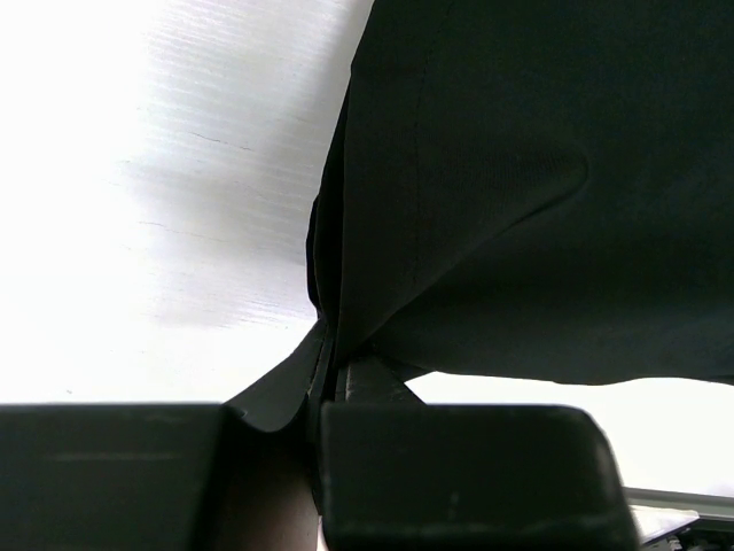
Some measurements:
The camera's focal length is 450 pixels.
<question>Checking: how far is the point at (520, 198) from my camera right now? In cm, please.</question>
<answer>Looks like 16.1 centimetres.</answer>
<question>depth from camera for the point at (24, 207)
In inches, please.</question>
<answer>6.5 inches.</answer>
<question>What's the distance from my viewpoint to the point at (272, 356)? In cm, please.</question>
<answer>The point at (272, 356) sits about 23.4 centimetres away.</answer>
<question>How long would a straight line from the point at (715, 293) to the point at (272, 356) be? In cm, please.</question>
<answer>Straight line: 20.8 centimetres.</answer>
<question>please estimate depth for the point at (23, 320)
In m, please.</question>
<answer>The camera is 0.207 metres from the point at (23, 320).</answer>
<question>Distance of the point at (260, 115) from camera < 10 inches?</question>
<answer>yes</answer>
